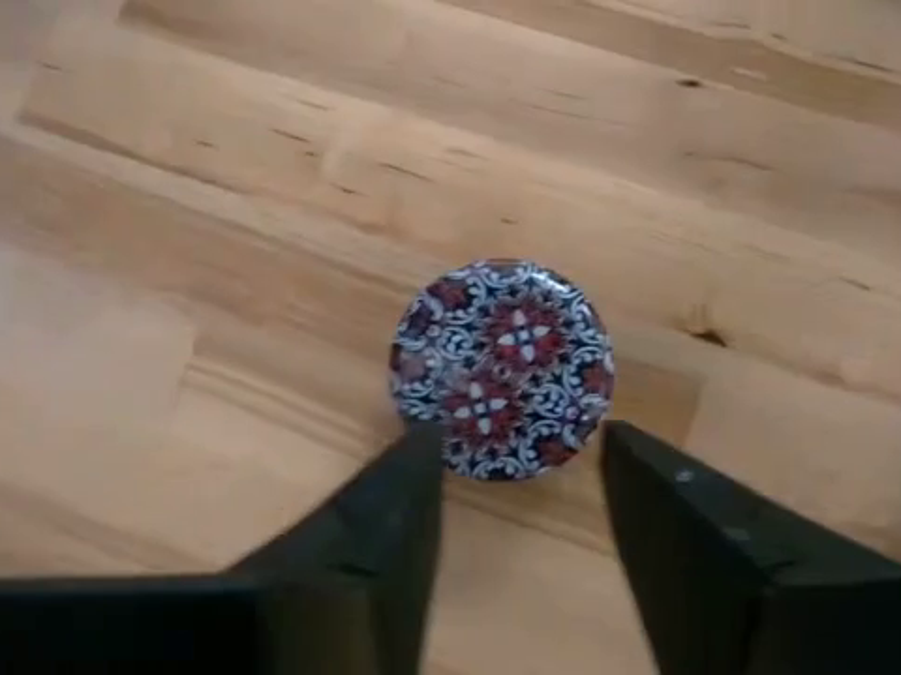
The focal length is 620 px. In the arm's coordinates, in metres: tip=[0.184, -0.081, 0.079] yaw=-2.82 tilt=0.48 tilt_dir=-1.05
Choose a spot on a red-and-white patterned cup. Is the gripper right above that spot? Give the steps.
Red-and-white patterned cup: pixel (500, 368)
Where the gripper would land: (536, 434)
Error right in the image ≈ -0.009 m
Error up in the image ≈ 0.017 m
Image right, in the arm's axes = (cos(yaw), sin(yaw)) = (cos(-2.82), sin(-2.82)) = (-0.949, -0.316)
Image up, in the arm's axes = (-sin(yaw), cos(yaw)) = (0.316, -0.949)
Move = error right × image right + error up × image up = -0.009 × (-0.949, -0.316) + 0.017 × (0.316, -0.949) = (0.014, -0.013) m
Target = tip + move = (0.184, -0.081) + (0.014, -0.013) = (0.198, -0.094) m
Length of the move = √(0.014² + (-0.013)²) = 0.019 m
Lined up (within 0.02 m)? 0.019 < 0.02, so yes
